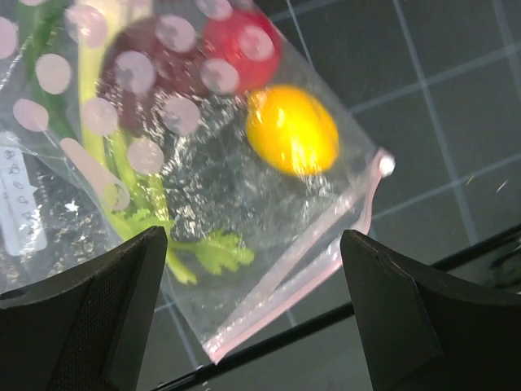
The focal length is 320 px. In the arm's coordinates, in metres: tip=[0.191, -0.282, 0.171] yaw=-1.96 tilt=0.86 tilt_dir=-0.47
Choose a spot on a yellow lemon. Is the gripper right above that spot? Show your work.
Yellow lemon: pixel (291, 132)
Going straight down, the gripper lands at: (240, 213)
Offset right in the image ≈ 0.037 m
Offset up in the image ≈ 0.067 m
Image right, in the arm's axes = (cos(yaw), sin(yaw)) = (cos(-1.96), sin(-1.96)) = (-0.379, -0.925)
Image up, in the arm's axes = (-sin(yaw), cos(yaw)) = (0.925, -0.379)
Move = offset right · image right + offset up · image up = 0.037 · (-0.379, -0.925) + 0.067 · (0.925, -0.379) = (0.048, -0.060) m
Goal = tip + move = (0.191, -0.282) + (0.048, -0.060) = (0.239, -0.342) m
Length of the move = √(0.048² + (-0.060)²) = 0.077 m
Lined up (within 0.02 m)? 0.077 ≥ 0.02, so no
